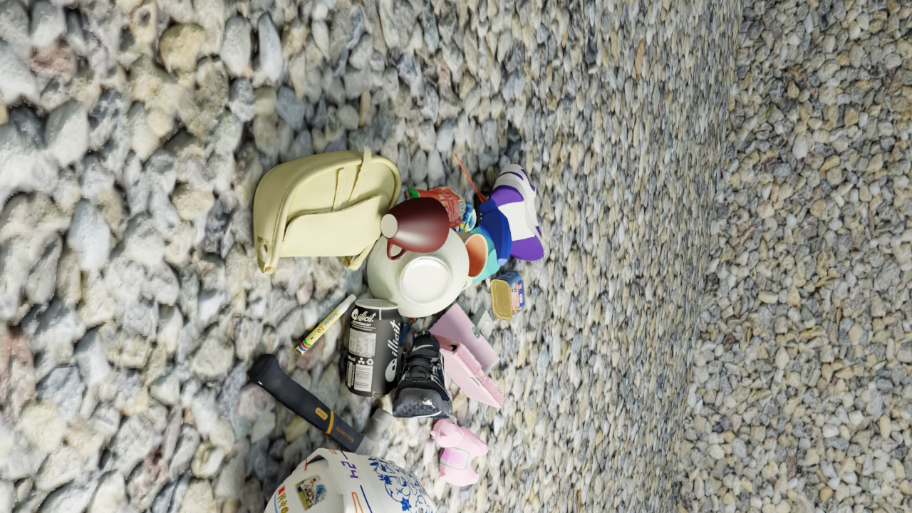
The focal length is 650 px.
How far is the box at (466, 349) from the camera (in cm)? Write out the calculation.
Opposite edges: (437, 320), (503, 404)
Actual size across the view: about 21.1 cm
Apparent size = sqrt((503 - 437)^2 + (404 - 320)^2) = 107 px
Distance from the camera = focal length * actual size / apparent size = 650 * 21.1 / 107 = 128.2 cm
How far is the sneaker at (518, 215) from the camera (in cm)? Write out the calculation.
Opposite edges: (503, 168), (536, 260)
Actual size across the view: about 20.8 cm
Apparent size = sqrt((536 - 503)^2 + (260 - 168)^2) = 98 px
Distance from the camera = focal length * actual size / apparent size = 650 * 20.8 / 98 = 138.0 cm
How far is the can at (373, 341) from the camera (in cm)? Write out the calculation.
Opposite edges: (378, 299), (367, 396)
Actual size across the view: about 15.9 cm
Apparent size = sqrt((378 - 367)^2 + (396 - 299)^2) = 98 px
Distance from the camera = focal length * actual size / apparent size = 650 * 15.9 / 98 = 105.5 cm
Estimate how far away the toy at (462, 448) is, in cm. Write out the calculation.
Opposite edges: (449, 419), (449, 483)
Actual size across the view: about 13.0 cm
Apparent size = 483 - 419 = 64 px
Distance from the camera = focal length * actual size / apparent size = 650 * 13.0 / 64 = 132.0 cm
